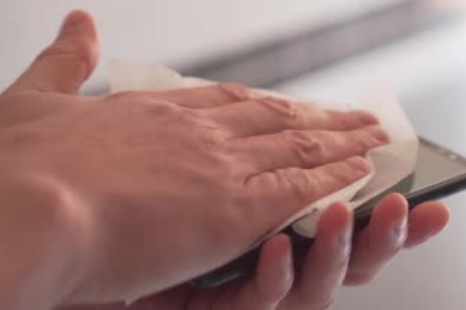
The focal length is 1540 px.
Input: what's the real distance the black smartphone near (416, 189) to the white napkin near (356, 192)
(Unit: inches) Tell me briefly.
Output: From the black smartphone near (416, 189) to the white napkin near (356, 192) it is 1.3 inches.
